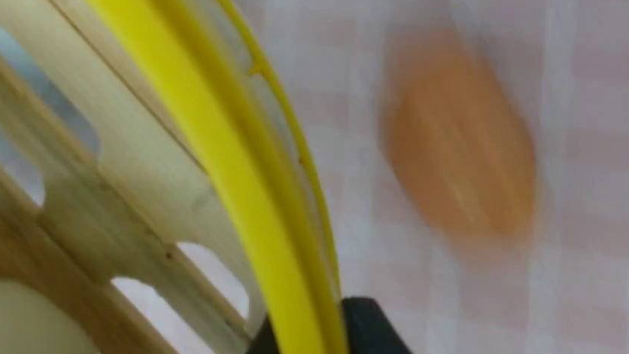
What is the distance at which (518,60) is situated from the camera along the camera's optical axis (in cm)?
36.0

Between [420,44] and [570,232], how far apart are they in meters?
0.124

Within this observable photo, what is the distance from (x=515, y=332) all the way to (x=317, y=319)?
296 millimetres

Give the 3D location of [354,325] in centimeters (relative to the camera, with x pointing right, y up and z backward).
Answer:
(0.6, -2.2, -10.3)

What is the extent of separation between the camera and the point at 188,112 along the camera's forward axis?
7.4cm

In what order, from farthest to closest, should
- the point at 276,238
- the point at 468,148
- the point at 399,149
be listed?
the point at 399,149 > the point at 468,148 > the point at 276,238

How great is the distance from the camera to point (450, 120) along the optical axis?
1.019ft

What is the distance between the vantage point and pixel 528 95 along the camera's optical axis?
1.175ft

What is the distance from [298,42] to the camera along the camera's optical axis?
14.52 inches

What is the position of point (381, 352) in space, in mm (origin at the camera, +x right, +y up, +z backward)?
(9, -24, -95)

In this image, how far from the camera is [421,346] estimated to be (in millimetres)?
354

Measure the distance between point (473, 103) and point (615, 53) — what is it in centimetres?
10.2

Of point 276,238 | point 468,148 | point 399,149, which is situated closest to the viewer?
point 276,238

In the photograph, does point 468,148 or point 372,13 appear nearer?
point 468,148

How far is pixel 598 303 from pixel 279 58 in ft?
0.681

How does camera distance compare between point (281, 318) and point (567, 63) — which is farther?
point (567, 63)

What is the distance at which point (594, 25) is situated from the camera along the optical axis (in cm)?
35.8

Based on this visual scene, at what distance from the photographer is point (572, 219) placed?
0.353 metres

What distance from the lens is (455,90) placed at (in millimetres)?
315

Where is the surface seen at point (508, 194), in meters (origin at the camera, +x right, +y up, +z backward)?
(0.084, -0.008, -0.298)

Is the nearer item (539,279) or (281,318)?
(281,318)

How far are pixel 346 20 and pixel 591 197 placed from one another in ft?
0.514

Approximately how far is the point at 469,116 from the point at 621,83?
0.339 feet
